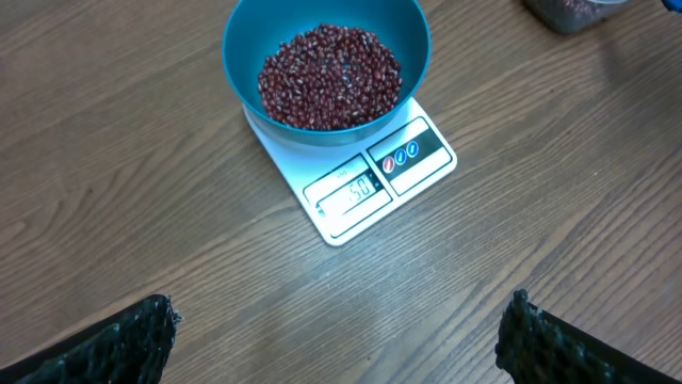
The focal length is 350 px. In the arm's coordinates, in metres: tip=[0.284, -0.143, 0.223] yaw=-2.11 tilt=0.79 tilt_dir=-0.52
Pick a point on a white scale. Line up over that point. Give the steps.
White scale: pixel (354, 180)
Spot straight below the gripper: (343, 313)
Offset right in the image: about 0.009 m
Offset up in the image: about 0.120 m
Image right, in the arm's axes = (cos(yaw), sin(yaw)) = (cos(-2.11), sin(-2.11)) = (-0.513, -0.858)
Image up, in the arm's axes = (-sin(yaw), cos(yaw)) = (0.858, -0.513)
Move = offset right * image right + offset up * image up = 0.009 * (-0.513, -0.858) + 0.120 * (0.858, -0.513) = (0.098, -0.069) m
New position = tip + move = (0.284, -0.143) + (0.098, -0.069) = (0.382, -0.212) m
Length of the move = sqrt(0.098^2 + (-0.069)^2) = 0.120 m
Lined up before moving (within 0.02 m)? 0.120 >= 0.02, so no
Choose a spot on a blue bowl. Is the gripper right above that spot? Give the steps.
Blue bowl: pixel (266, 21)
Spot straight below the gripper: (343, 313)
Offset right in the image: about -0.074 m
Offset up in the image: about 0.255 m
Image right, in the arm's axes = (cos(yaw), sin(yaw)) = (cos(-2.11), sin(-2.11)) = (-0.513, -0.858)
Image up, in the arm's axes = (-sin(yaw), cos(yaw)) = (0.858, -0.513)
Move = offset right * image right + offset up * image up = -0.074 * (-0.513, -0.858) + 0.255 * (0.858, -0.513) = (0.257, -0.067) m
New position = tip + move = (0.284, -0.143) + (0.257, -0.067) = (0.541, -0.210) m
Length of the move = sqrt(0.257^2 + (-0.067)^2) = 0.266 m
Lined up (within 0.02 m)? 0.266 >= 0.02, so no
